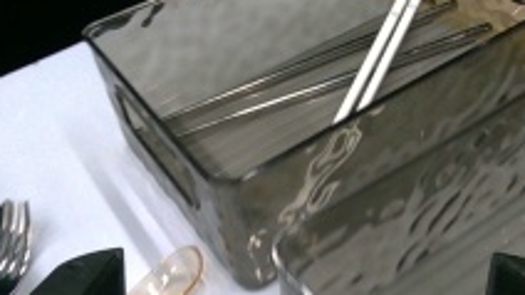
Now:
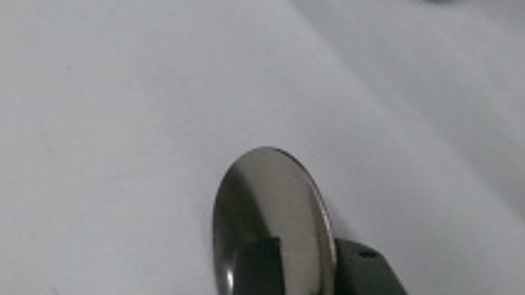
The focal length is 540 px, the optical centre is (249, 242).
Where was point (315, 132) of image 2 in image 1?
out of view
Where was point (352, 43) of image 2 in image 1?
out of view
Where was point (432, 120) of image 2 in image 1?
out of view
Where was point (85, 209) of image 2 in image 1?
out of view
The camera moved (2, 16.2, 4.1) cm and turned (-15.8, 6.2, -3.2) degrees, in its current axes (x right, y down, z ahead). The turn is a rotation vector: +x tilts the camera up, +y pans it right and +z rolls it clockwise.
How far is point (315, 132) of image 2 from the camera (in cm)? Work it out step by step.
In image 1: out of view, so can't triangulate
Depth ≈ 13.7 cm
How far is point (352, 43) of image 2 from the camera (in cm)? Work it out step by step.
In image 1: out of view, so can't triangulate
Depth ≈ 14.9 cm
